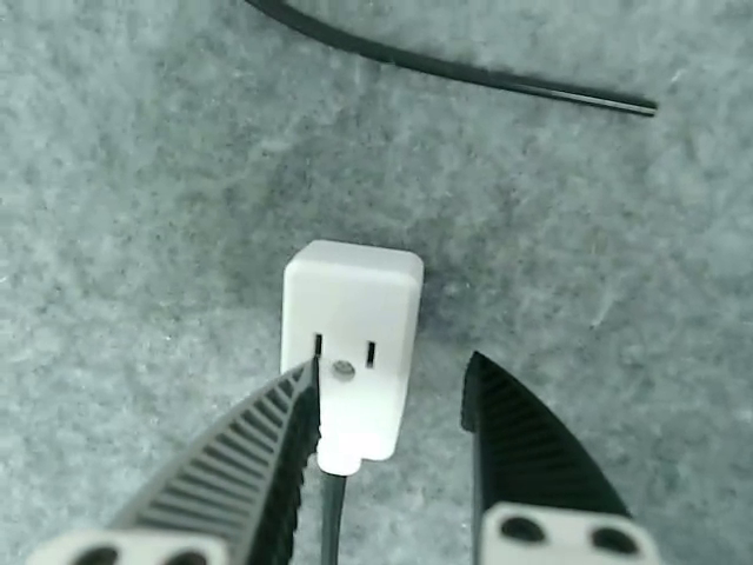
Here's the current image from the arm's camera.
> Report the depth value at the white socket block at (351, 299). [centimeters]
About 11.3 centimeters
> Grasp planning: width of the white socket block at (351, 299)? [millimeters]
About 29 millimeters
